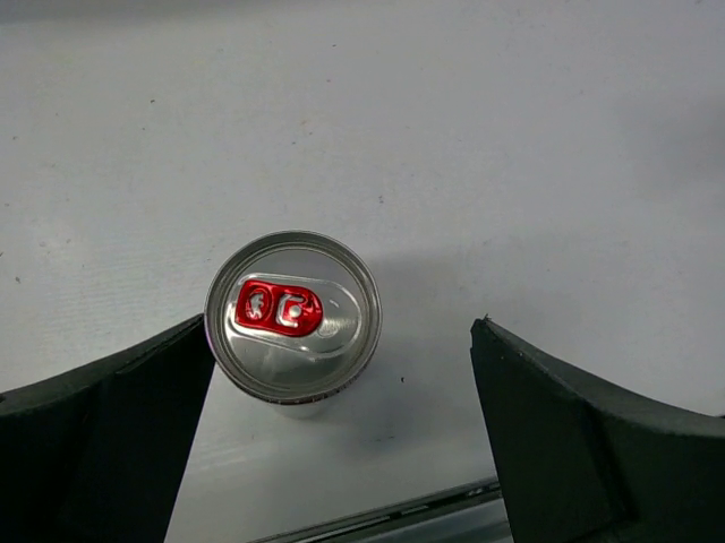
Question: I'd like the distance from the camera to the surface at 335,96.
1: 0.322 metres
2: 0.559 metres
3: 0.186 metres
4: 0.107 metres
Answer: 1

Question: Is the surface at 557,399 set back farther from the camera than the surface at 185,233?
1: Yes
2: No
Answer: 2

Question: The surface at 488,28 to the surface at 350,108, how far?
1: 0.205 metres
2: 0.146 metres
Answer: 2

Question: For this photo, is the surface at 350,108 or the surface at 641,492 closer to the camera?
1: the surface at 641,492
2: the surface at 350,108
Answer: 1

